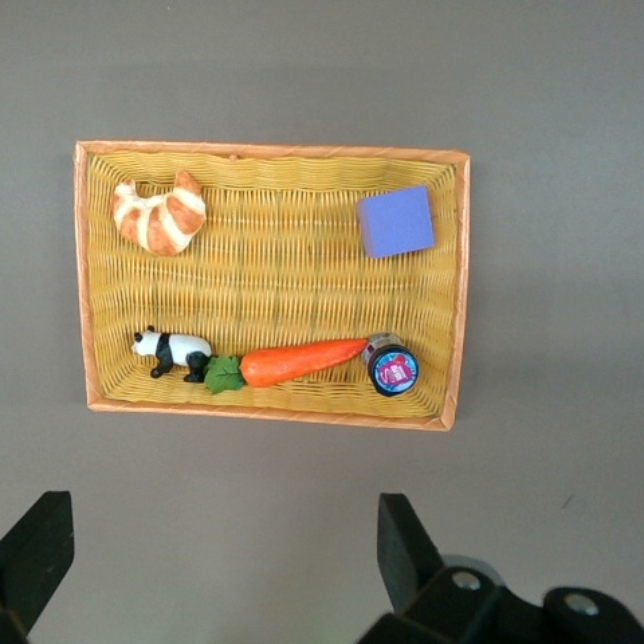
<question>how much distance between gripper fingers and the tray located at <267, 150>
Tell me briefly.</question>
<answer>Right now, the tray located at <267, 150> is 42.2cm from the gripper tips.</answer>
